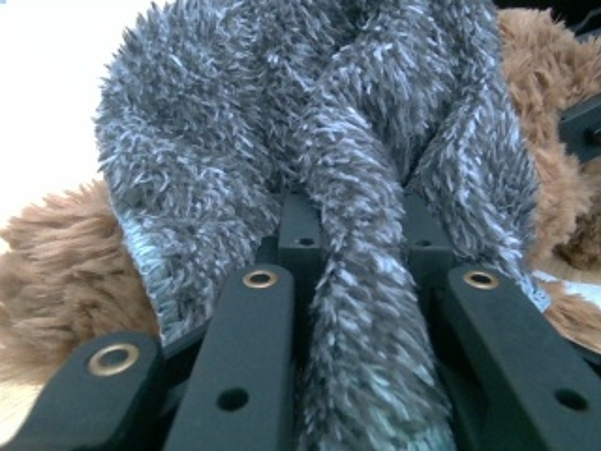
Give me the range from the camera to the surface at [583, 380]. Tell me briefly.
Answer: The surface at [583, 380] appears at a camera distance of 5.1 cm.
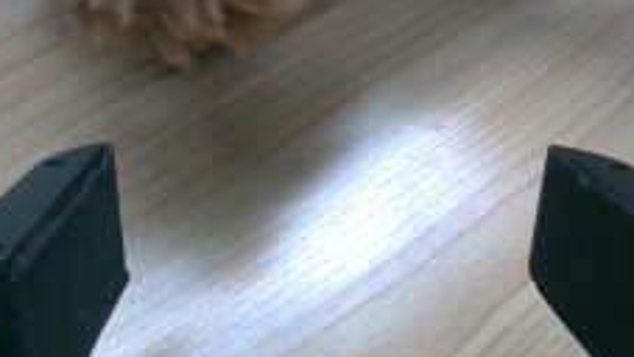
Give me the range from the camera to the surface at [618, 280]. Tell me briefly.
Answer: The surface at [618, 280] appears at a camera distance of 8.5 cm.
